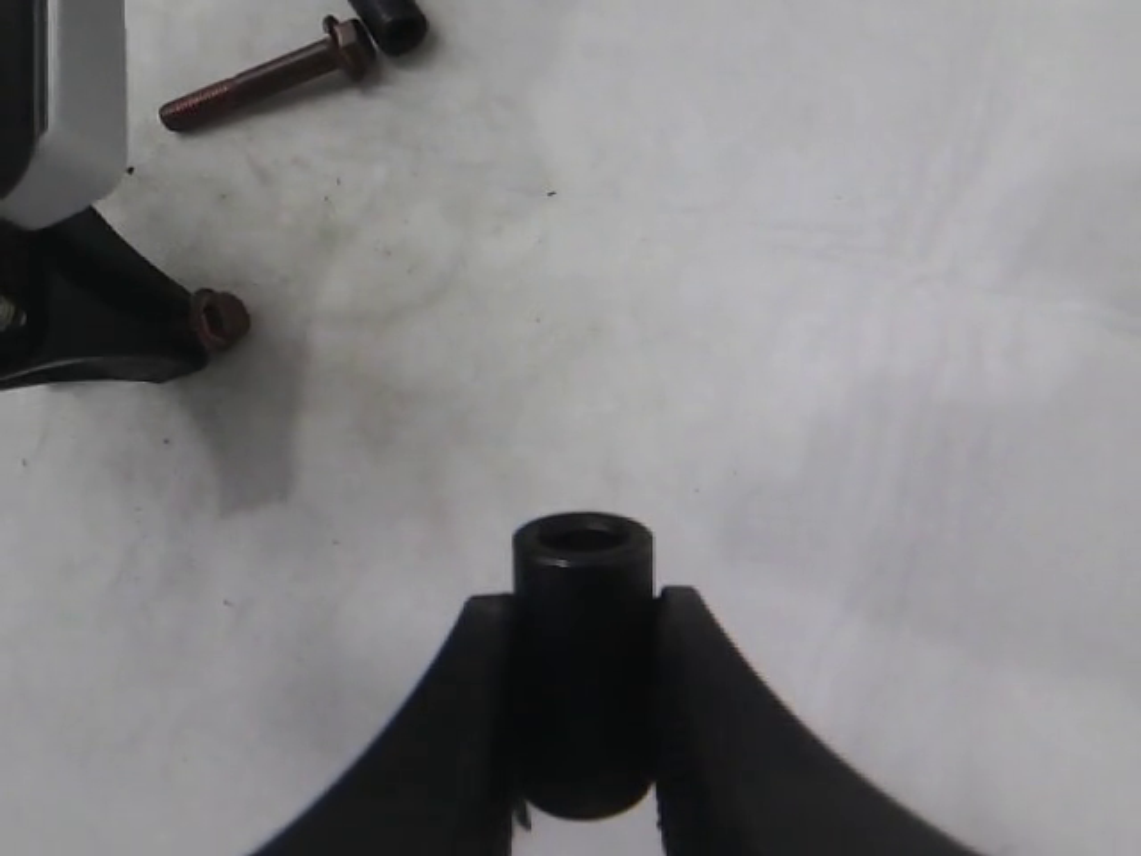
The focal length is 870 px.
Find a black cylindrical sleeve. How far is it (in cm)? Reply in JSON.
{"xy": [583, 678], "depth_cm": 10.4}
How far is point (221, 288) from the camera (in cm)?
26.7
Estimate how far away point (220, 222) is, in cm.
26.9
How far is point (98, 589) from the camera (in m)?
0.263
